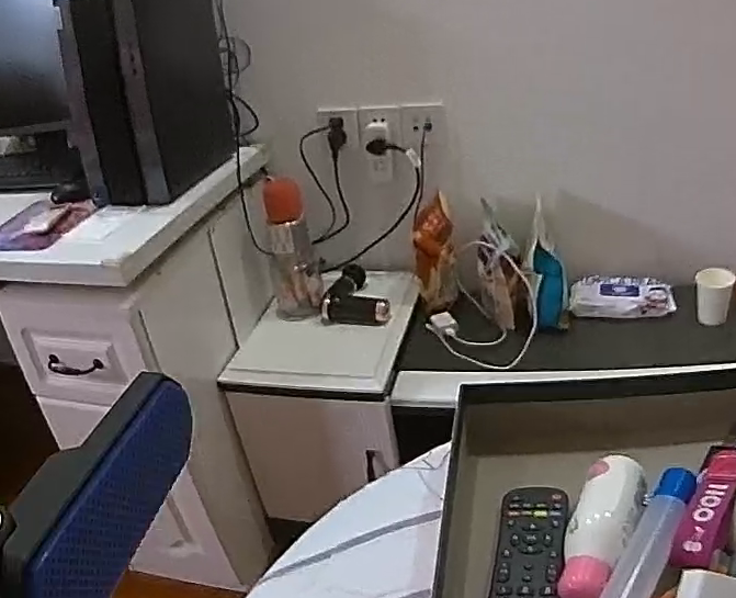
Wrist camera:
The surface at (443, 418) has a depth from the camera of 1.09 meters.
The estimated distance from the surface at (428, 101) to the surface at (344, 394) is 0.55 meters.
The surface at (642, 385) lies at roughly 0.47 meters from the camera.
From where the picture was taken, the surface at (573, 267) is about 1.29 meters away.
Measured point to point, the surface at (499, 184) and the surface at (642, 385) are 0.83 meters apart.
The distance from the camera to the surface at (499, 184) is 1.25 meters.
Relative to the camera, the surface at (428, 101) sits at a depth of 1.21 meters.
